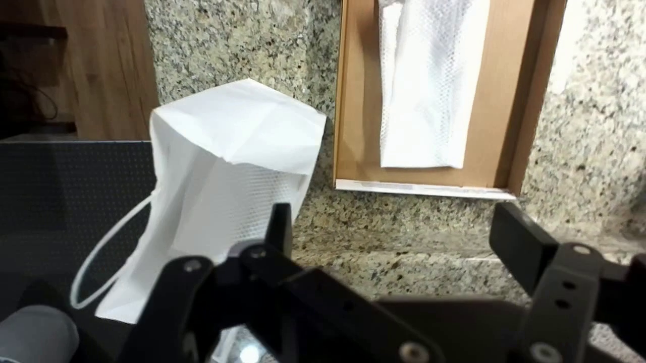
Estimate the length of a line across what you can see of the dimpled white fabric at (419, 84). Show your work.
Actual size ≈ 14.6 cm
Opposite edges: (382, 84), (476, 84)
Apparent size = 476 − 382 = 94 px
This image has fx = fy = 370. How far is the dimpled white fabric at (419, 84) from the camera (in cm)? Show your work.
Depth = focal length × actual size / apparent size = 370 × 14.6 / 94 = 57.5 cm
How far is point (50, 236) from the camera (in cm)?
159.6
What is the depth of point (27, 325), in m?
1.551
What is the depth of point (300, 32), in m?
0.595
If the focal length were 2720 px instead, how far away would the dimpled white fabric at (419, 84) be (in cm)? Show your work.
Depth = focal length × actual size / apparent size = 2720 × 14.6 / 94 = 422.5 cm
